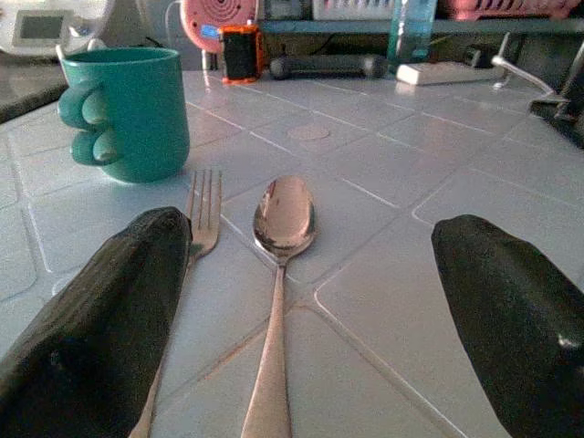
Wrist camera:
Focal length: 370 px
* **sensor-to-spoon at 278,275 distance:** 194 mm
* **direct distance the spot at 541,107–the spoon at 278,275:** 433 mm
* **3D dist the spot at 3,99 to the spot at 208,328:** 553 mm
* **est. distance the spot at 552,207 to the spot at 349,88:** 361 mm
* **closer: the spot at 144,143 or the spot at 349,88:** the spot at 144,143
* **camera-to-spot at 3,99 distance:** 518 mm
